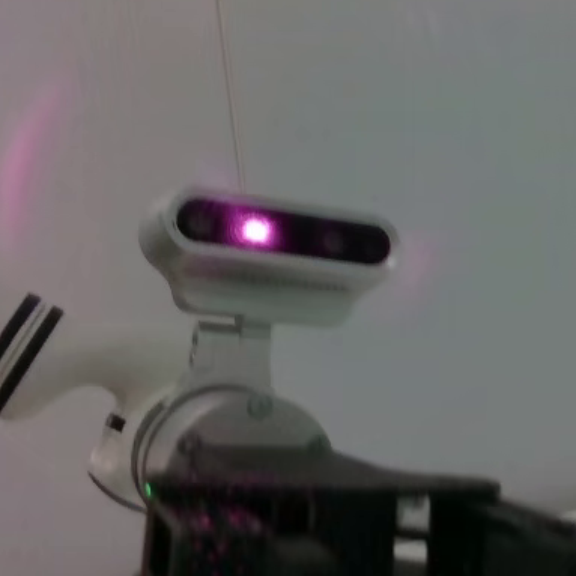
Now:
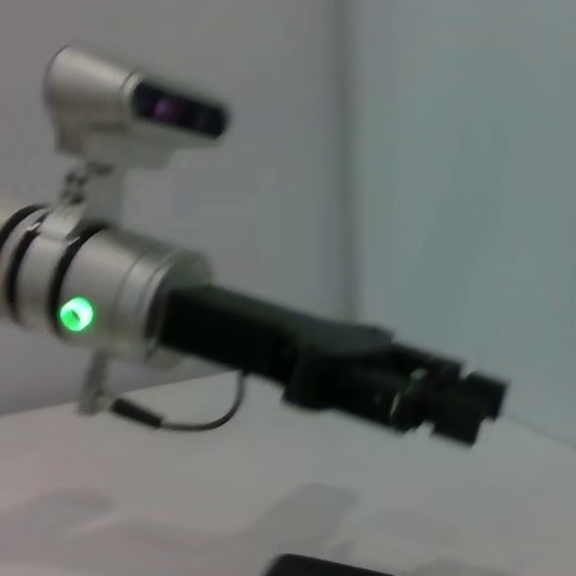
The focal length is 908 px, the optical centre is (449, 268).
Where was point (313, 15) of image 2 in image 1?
out of view
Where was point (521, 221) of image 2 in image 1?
out of view
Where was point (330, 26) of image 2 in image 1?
out of view
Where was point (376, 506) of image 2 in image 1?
out of view
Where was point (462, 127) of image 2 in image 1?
out of view
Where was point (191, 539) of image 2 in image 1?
out of view
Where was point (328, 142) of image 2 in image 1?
out of view
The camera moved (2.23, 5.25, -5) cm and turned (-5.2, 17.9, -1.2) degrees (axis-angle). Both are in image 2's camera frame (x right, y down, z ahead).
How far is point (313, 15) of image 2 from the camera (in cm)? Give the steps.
Match in image 1: out of view, so can't triangulate
Depth ≈ 87.0 cm
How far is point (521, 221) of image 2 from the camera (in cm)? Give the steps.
Match in image 1: out of view, so can't triangulate
Depth ≈ 72.5 cm
